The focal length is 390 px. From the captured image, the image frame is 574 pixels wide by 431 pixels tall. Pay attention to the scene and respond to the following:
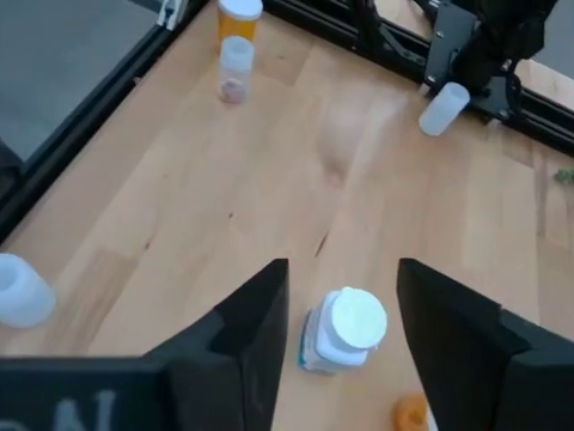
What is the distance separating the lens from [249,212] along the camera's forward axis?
1.202 ft

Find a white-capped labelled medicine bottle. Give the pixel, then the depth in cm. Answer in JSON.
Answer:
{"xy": [343, 329], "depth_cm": 24.5}

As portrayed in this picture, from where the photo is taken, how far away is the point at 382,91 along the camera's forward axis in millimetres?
493

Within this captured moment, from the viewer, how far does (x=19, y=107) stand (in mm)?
1303

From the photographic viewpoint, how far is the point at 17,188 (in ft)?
1.06

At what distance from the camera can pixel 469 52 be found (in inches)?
18.63

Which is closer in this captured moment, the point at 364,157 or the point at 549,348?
the point at 549,348

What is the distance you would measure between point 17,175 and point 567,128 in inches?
26.41

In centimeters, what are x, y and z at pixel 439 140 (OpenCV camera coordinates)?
(19.3, -9.5, 47.5)

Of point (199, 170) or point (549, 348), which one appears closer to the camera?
point (549, 348)

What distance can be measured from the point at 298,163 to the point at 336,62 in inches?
7.08

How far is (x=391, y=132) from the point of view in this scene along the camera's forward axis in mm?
462

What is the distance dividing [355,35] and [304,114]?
157mm

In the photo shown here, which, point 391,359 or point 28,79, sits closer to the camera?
point 391,359

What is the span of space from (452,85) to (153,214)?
13.87 inches

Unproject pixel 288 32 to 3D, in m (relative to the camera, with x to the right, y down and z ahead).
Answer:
(0.003, -0.240, 0.505)

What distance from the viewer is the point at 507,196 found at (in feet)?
1.50

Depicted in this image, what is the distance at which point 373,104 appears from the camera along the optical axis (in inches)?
18.78
